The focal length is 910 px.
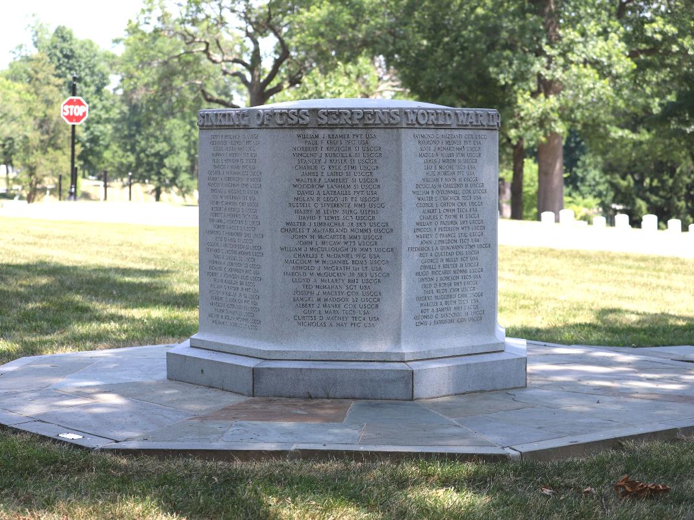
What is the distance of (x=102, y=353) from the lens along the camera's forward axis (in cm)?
850

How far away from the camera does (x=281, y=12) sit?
39871 millimetres

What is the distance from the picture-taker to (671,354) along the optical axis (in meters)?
9.06

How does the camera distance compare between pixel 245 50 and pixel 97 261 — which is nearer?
pixel 97 261

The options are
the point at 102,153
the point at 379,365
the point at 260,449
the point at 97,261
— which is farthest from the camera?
the point at 102,153

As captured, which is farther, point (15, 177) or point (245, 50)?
point (15, 177)

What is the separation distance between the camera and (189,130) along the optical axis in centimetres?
7017

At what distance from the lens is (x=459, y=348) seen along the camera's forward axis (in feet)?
23.4

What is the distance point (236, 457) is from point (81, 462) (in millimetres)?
865

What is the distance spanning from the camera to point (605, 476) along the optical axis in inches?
200

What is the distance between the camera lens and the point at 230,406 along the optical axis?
646 centimetres

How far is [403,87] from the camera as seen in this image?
1401 inches

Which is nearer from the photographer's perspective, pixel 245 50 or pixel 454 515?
pixel 454 515

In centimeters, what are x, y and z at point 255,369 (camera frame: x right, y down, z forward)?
(-68, 81, 673)

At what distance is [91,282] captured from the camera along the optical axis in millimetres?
14096

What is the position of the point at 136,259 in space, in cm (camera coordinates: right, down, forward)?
(-419, -1, 1818)

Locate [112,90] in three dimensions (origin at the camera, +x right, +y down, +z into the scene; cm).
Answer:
(-1933, -1396, 7504)

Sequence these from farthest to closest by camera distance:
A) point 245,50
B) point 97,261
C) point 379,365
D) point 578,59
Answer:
1. point 245,50
2. point 578,59
3. point 97,261
4. point 379,365

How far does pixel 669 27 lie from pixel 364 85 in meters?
12.2

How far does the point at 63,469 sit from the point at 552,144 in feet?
96.6

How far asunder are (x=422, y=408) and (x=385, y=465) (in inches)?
54.1

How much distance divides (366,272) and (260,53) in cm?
3756

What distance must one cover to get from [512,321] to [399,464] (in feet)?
21.8
